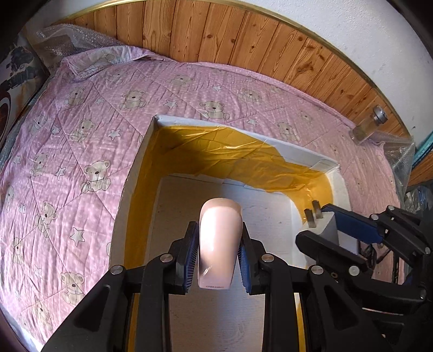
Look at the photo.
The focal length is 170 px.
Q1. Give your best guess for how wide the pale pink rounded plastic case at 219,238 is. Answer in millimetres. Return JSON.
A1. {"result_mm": 24}

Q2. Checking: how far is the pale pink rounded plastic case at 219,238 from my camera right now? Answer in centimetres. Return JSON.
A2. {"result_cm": 8.9}

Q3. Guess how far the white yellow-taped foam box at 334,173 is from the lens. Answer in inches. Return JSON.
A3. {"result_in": 6.9}

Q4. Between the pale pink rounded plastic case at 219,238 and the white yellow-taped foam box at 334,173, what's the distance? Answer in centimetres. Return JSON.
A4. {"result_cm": 17.9}

